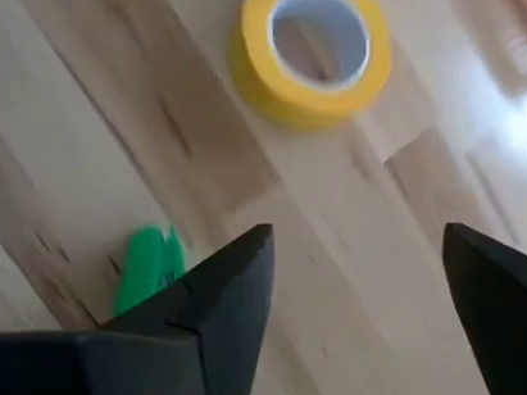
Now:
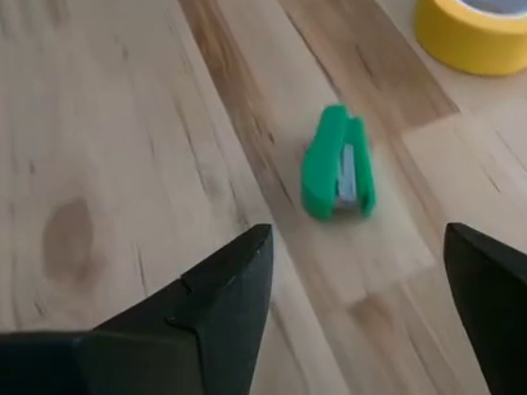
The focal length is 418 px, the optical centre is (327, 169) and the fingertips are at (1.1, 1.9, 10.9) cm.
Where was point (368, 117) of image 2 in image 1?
[182, 204]
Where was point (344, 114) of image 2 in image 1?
[158, 237]
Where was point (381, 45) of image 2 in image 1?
[190, 93]
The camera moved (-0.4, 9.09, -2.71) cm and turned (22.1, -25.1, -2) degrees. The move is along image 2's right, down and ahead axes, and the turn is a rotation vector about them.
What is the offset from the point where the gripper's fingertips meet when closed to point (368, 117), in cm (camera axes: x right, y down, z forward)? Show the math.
Same point in image 1: (182, 204)
Lens distortion: small
Corrected for the turn = (182, 204) rotated by (-22.1, 25.1, 2) degrees = (364, 374)
Shift in y = 374 - 117 = 257 px
Pixels from centre = 374 - 169 = 205 px
Depth = (focal length * move down - pixels from centre * move ahead) / shift = (418 * 9.09 - 205 * (-2.71)) / 257 = (3799.62 - (-555.55)) / 257 = 4355.17 / 257 = 16.9 cm
Right of the camera = (x - centre x) * depth / focal length = (368 - 327) * 16.9 / 418 = 1.7 cm
Down from the camera = (y - centre y) * depth / focal length = (117 - 169) * 16.9 / 418 = -2.1 cm
Offset = (right, down, depth) - fingertips = (1.7, -2.1, 16.9) - (1.1, 1.9, 10.9) = (0.6, -4.0, 6.0) cm
Between the fingers? no
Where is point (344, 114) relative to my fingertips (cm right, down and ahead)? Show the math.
Same point in image 1: (158, 237)
Lens distortion: small
Corrected for the turn = (158, 237) rotated by (-22.1, 25.1, 2) degrees = (337, 409)
Shift in y = 409 - 114 = 295 px
Pixels from centre = 409 - 169 = 240 px
Depth = (focal length * move down - pixels from centre * move ahead) / shift = (418 * 9.09 - 240 * (-2.71)) / 295 = (3799.62 - (-650.4)) / 295 = 4450.02 / 295 = 15.1 cm
Right of the camera = (x - centre x) * depth / focal length = (344 - 327) * 15.1 / 418 = 0.6 cm
Down from the camera = (y - centre y) * depth / focal length = (114 - 169) * 15.1 / 418 = -2.0 cm
Offset = (right, down, depth) - fingertips = (0.6, -2.0, 15.1) - (1.1, 1.9, 10.9) = (-0.5, -3.9, 4.2) cm
Between the fingers? no
